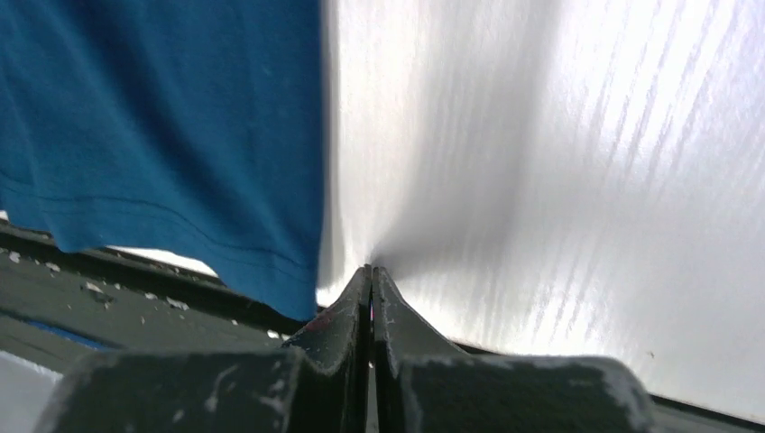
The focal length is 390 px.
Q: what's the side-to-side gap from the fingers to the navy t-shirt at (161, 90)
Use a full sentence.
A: Laterally, the navy t-shirt at (161, 90) lies away from the gripper tips by 7.6 cm left.
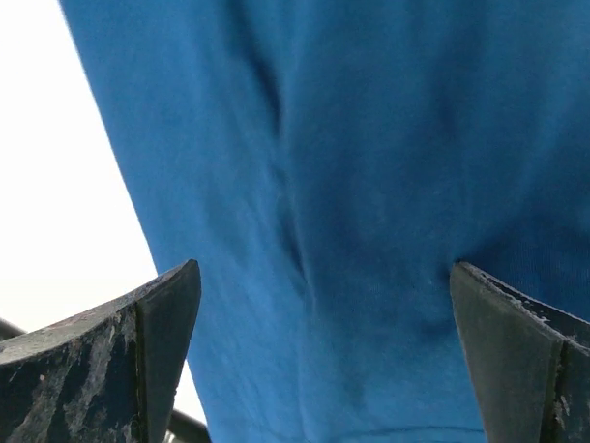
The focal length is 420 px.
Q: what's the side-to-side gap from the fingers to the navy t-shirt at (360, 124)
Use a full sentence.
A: Laterally, the navy t-shirt at (360, 124) lies away from the gripper tips by 1.2 cm right.
